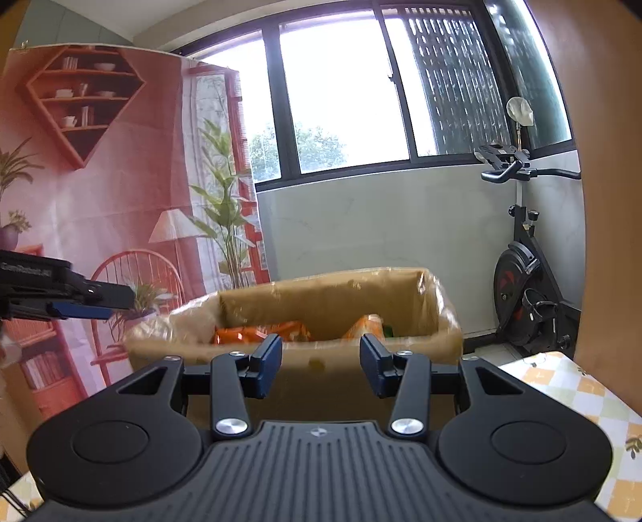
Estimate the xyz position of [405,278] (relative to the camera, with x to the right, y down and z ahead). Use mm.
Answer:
(106, 12, 360)

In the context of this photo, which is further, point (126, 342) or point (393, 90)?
point (393, 90)

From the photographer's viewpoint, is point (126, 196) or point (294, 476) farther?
point (126, 196)

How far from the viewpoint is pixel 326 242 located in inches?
66.12

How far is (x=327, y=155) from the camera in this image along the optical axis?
169.6cm

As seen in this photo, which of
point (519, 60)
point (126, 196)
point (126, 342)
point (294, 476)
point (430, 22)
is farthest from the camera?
point (430, 22)

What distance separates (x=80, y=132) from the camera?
2.438 feet

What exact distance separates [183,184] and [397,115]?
4.156 ft

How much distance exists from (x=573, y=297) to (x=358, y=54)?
186.2cm

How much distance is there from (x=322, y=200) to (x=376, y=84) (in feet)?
2.72

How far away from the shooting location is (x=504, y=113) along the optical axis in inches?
58.34

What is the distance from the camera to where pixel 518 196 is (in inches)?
44.34

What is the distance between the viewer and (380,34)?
4.920 ft

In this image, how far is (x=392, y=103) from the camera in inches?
62.31

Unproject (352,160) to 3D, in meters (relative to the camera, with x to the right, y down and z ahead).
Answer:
(0.190, -0.637, 1.678)

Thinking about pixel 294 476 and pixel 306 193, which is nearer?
pixel 294 476

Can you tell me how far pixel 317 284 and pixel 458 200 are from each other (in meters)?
1.42

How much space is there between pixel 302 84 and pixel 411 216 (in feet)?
3.52

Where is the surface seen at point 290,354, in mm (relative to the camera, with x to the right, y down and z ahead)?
(-19, 55, 190)

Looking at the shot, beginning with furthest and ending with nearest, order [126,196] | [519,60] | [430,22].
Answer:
[430,22], [519,60], [126,196]

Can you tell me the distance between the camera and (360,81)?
1586mm

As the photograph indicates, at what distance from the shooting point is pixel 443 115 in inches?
61.48

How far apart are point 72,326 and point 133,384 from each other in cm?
106.7
